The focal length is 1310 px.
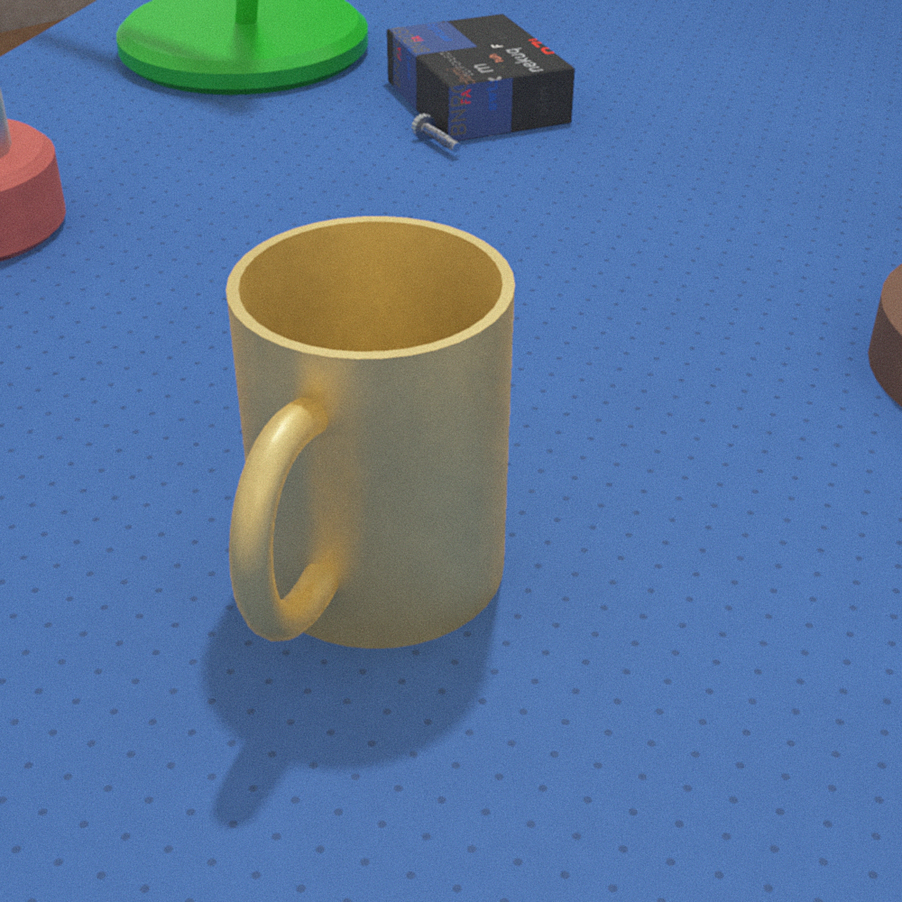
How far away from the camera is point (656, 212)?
569 mm

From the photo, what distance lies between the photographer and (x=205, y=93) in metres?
0.675

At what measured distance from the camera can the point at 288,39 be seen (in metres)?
0.690

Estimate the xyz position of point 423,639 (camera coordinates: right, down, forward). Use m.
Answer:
(-0.008, 0.051, 0.358)

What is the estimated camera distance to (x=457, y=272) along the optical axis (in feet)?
1.168

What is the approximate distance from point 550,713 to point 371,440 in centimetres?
8.7

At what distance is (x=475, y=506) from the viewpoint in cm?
34.2

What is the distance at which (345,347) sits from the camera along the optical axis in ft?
1.241

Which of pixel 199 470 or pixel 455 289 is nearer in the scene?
pixel 455 289

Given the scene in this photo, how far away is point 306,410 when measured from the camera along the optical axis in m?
0.305

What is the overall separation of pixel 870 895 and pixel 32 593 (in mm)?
236

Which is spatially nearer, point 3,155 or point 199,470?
point 199,470

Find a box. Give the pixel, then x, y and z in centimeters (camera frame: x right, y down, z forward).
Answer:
(480, 77), at (1.4, -17.7, 61.8)

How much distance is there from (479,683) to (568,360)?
6.38 inches

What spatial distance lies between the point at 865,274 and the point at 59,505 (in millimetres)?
324

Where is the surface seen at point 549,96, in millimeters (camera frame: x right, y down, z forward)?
(48, -172, 633)

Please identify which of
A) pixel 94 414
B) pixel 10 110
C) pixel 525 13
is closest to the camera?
pixel 94 414

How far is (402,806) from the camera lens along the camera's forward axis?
314 mm

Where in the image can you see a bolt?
[428, 131]
